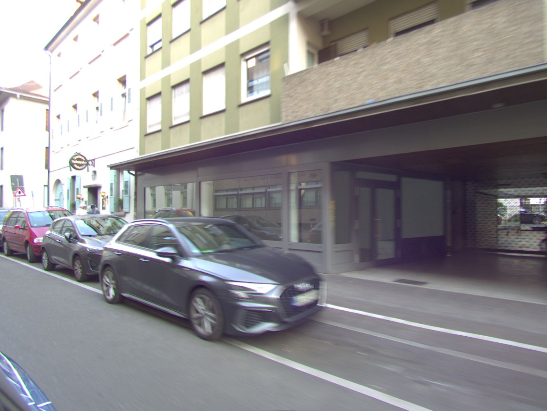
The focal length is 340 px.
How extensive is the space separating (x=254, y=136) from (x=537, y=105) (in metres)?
5.13

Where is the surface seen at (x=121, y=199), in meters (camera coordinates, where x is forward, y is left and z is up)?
(15.13, 6.61, 0.27)

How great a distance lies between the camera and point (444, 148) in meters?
6.45

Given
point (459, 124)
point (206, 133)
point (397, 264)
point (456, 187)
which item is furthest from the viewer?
point (456, 187)

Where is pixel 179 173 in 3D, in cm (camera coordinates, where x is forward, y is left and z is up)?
(1166, 317, 106)

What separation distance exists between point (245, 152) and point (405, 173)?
14.7 feet

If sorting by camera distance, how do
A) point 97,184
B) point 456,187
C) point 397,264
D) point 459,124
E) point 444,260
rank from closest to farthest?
point 459,124 < point 397,264 < point 444,260 < point 456,187 < point 97,184

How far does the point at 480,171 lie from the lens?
9.66 meters

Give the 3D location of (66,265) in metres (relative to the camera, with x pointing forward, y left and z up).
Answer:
(8.43, 4.98, -1.41)

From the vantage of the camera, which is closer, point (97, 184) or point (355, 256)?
point (355, 256)

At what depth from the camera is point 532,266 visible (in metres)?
8.24

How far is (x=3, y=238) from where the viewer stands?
13.0 m

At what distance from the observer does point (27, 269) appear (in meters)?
9.76

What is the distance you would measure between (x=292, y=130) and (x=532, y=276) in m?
5.92

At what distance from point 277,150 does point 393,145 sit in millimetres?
3068

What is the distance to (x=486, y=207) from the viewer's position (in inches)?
523

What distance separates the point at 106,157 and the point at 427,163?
45.7ft

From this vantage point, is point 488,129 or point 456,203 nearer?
point 488,129

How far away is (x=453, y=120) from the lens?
5764 millimetres

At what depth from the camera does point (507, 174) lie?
34.8 ft

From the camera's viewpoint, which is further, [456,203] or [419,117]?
[456,203]

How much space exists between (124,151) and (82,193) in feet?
17.0

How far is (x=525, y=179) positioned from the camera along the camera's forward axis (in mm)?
11800
